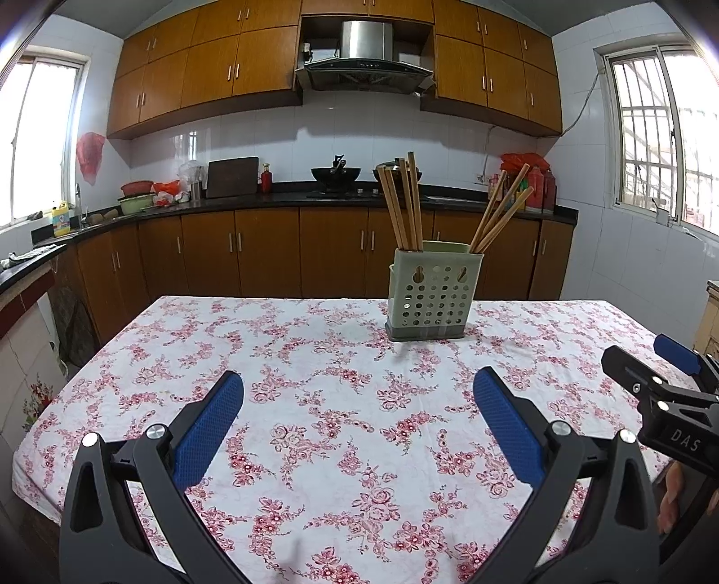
Determine the distance from the spot at pixel column 157, row 349 to the spot at pixel column 219, row 199. [m] Just the number.
1.64
distance camera the spot at pixel column 404, row 475
[m] Just the number.
0.20
Looking at this photo, what's the depth of the spot at pixel column 377, row 269 in m? Just the number.
1.61
Find the distance between the spot at pixel column 218, row 253 and the spot at pixel column 492, row 191. [m] Just the number.
2.03
How far away from the viewer does the spot at pixel column 157, row 349 sit in m? Just the number.
0.34
How far is the spot at pixel column 219, row 199 from me, looking through this camera in m? Just the number.
1.66
